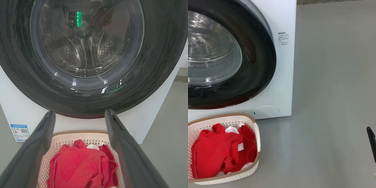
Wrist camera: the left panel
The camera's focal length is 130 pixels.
3D dist the spot at pixel x=87, y=153 to the door located at x=165, y=52 (centimeters):
36.1
camera-to-spot at pixel x=61, y=175 distance (centimeters):
38.5
the spot at pixel x=131, y=116 to the spot at pixel x=33, y=28 dist (centimeters):
42.0
camera depth of the spot at pixel x=81, y=163 (centimeters):
38.2
viewer distance to the door located at x=165, y=52 (centimeters):
31.6
the spot at pixel x=131, y=116/the spot at pixel x=37, y=49 closer to camera:
spot at pixel x=37, y=49
